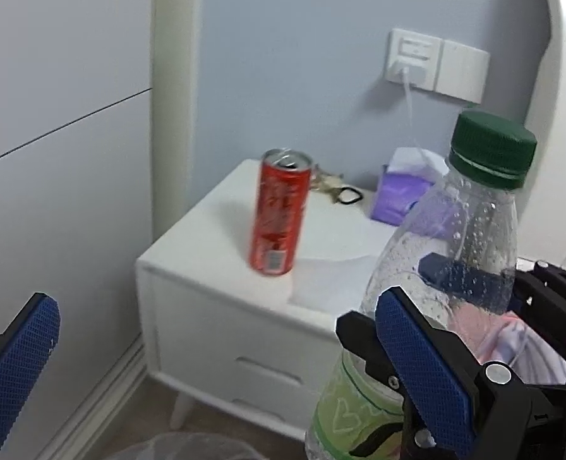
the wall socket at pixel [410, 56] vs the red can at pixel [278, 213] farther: The wall socket
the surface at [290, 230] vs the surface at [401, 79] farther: The surface at [401, 79]
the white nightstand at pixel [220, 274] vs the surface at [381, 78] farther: The surface at [381, 78]
